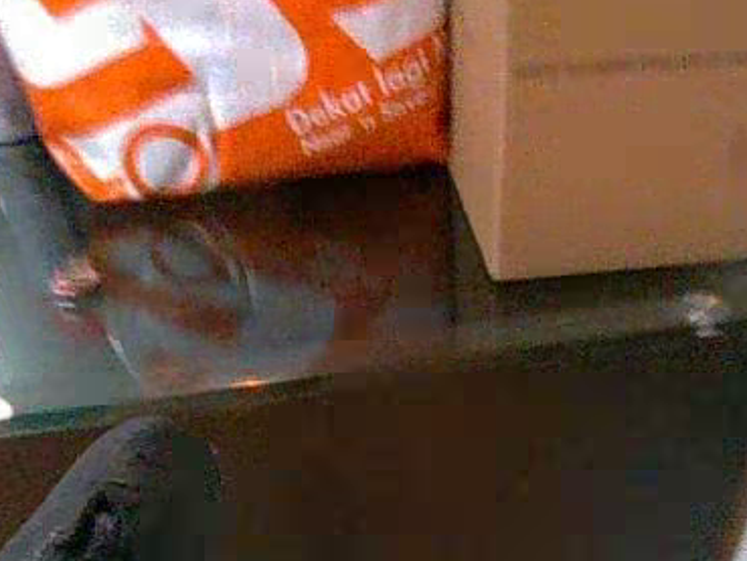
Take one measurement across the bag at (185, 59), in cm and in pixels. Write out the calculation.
Physical size ≈ 26.9 cm
Edge pixels: (13, 59), (446, 59)
Apparent size = 446 - 13 = 433 px
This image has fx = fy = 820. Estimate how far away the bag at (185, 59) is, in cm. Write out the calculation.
Distance = focal length * physical size / apparent size = 820 * 26.9 / 433 = 50.9 cm
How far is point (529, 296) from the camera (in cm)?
46.5
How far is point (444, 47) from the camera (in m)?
0.53
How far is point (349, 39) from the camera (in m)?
0.50
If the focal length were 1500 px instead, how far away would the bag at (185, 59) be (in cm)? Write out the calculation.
Distance = focal length * physical size / apparent size = 1500 * 26.9 / 433 = 93.2 cm
